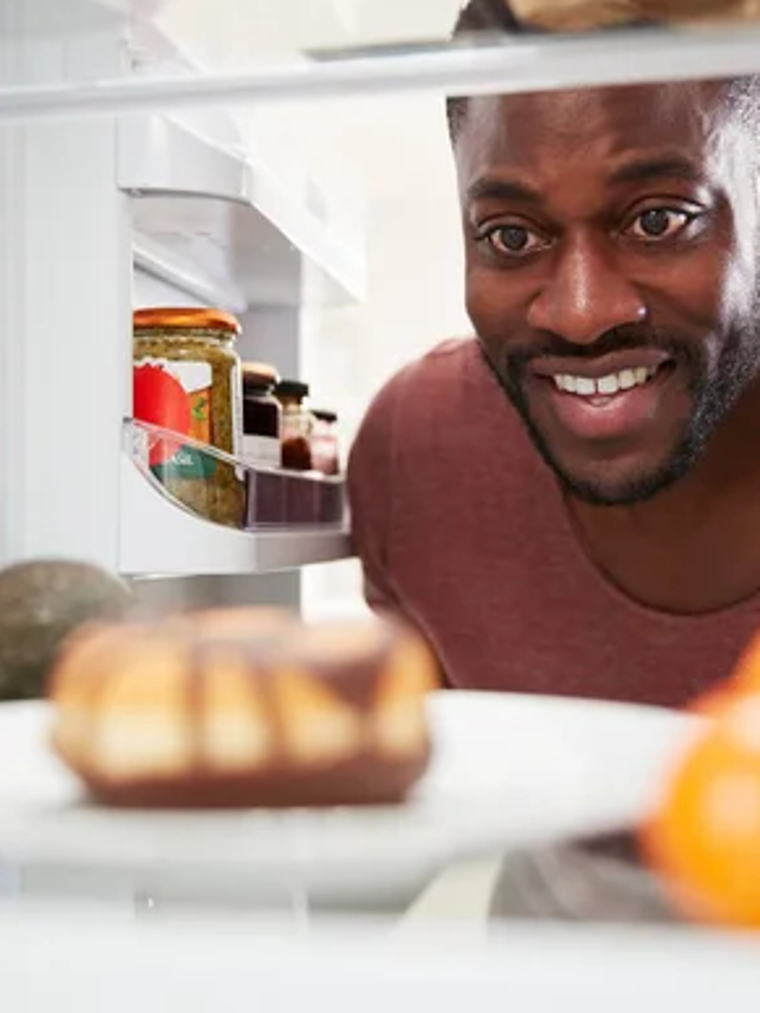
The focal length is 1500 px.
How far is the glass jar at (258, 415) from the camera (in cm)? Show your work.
Edges: (261, 363), (261, 466)
Actual size ≈ 10.0 cm
Size in the image = 466 - 363 = 103 px
Distance from the camera = focal length · actual size / size in the image = 1500 · 10.0 / 103 = 145.6 cm
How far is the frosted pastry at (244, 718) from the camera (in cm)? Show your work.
Edges: (49, 686), (435, 686)
Actual size ≈ 11.8 cm
Size in the image = 435 - 49 = 386 px
Distance from the camera = focal length · actual size / size in the image = 1500 · 11.8 / 386 = 45.9 cm
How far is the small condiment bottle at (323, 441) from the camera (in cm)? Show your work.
Edges: (323, 408), (326, 475)
Actual size ≈ 7.8 cm
Size in the image = √((326 - 323)² + (475 - 408)²) = 67 px
Distance from the camera = focal length · actual size / size in the image = 1500 · 7.8 / 67 = 174.6 cm
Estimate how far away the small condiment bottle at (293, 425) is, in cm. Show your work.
Edges: (291, 379), (296, 470)
Actual size ≈ 9.7 cm
Size in the image = √((296 - 291)² + (470 - 379)²) = 91 px
Distance from the camera = focal length · actual size / size in the image = 1500 · 9.7 / 91 = 159.9 cm
